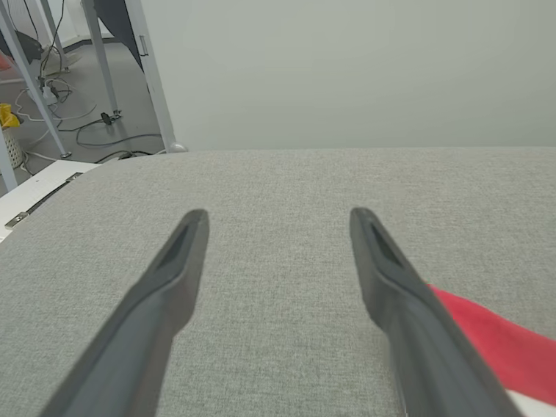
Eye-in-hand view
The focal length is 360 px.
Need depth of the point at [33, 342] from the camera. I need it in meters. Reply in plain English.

The point at [33, 342] sits about 0.243m away.

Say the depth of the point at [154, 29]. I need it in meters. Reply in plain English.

Roughly 0.599m.

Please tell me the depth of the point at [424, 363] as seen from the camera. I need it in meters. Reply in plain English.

Around 0.066m.

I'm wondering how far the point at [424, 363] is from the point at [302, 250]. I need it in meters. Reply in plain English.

Around 0.220m.

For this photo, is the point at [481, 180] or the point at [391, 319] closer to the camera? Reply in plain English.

The point at [391, 319] is closer.

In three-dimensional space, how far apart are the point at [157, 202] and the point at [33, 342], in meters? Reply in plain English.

I'd say 0.166m.

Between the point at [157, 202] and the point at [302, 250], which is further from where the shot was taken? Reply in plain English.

The point at [157, 202], it's more distant.

